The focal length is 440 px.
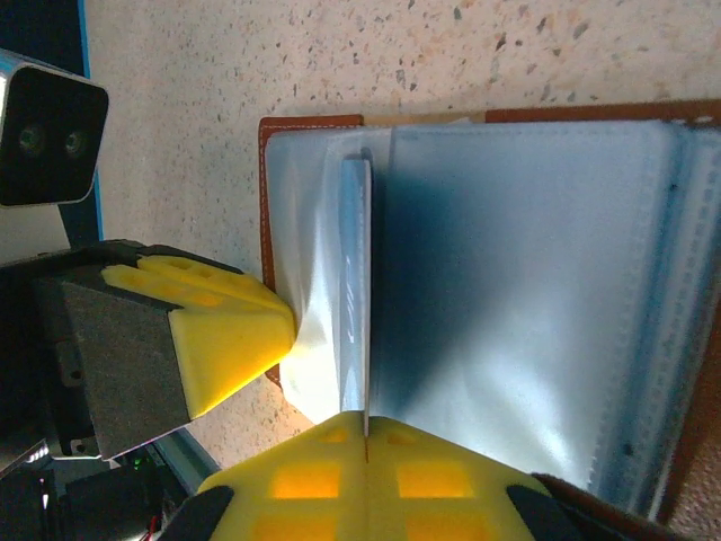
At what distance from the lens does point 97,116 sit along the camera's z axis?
15.6 centimetres

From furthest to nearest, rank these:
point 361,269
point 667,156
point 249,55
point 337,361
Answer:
point 249,55
point 337,361
point 361,269
point 667,156

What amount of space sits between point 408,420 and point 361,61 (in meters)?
0.103

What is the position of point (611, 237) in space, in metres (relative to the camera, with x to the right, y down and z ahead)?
(0.042, -0.006, 0.075)

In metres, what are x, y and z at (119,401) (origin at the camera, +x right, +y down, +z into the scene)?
(-0.074, 0.038, 0.133)

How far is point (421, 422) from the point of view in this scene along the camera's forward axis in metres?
0.116

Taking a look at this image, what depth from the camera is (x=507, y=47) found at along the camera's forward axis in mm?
91

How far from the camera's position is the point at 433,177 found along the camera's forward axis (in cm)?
10.3

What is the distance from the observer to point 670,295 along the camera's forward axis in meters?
0.070

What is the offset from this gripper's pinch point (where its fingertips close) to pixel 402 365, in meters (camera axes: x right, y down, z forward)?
(0.010, -0.010, 0.027)

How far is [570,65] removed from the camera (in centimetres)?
8.1

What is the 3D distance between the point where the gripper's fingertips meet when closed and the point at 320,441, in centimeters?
1.8

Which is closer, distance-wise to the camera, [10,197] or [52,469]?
[10,197]

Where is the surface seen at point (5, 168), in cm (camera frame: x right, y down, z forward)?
(-10.6, -3.2, 12.9)

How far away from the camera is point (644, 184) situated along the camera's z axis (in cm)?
6.9

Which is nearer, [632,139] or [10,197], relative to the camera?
[632,139]

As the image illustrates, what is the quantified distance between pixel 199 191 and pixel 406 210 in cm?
16.8

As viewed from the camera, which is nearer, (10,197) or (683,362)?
(683,362)

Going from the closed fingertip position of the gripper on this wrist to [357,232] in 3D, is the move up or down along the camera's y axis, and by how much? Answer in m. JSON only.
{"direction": "up", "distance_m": 0.045}

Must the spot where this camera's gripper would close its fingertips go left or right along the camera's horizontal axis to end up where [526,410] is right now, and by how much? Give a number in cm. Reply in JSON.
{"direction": "right", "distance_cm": 3.3}

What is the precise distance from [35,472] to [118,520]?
7.0 cm

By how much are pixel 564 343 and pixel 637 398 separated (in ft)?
0.048

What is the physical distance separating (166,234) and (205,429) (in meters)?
0.133

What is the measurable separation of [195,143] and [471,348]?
0.205m

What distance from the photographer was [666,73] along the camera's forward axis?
0.070 metres

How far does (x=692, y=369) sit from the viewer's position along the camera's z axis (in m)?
0.069

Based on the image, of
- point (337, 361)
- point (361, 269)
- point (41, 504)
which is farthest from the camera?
point (41, 504)
